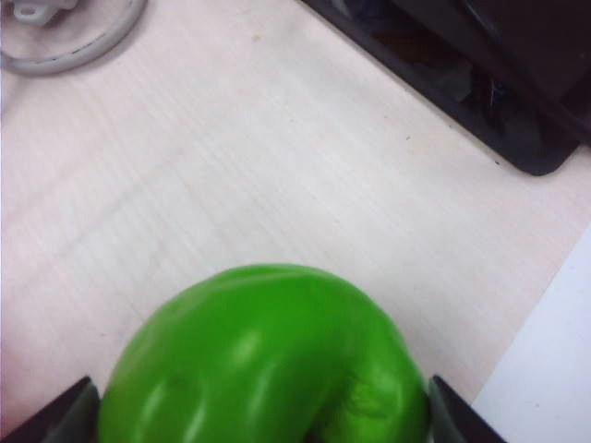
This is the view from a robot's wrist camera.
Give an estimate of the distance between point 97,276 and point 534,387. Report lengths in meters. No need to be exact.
They're about 0.16 m apart.

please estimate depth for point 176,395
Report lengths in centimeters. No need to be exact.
I'd say 8 cm.

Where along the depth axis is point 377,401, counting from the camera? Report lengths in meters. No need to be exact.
Looks like 0.09 m.

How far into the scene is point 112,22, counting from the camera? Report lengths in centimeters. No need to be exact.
19 cm from the camera.

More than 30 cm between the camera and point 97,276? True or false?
false

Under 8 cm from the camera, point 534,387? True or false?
false

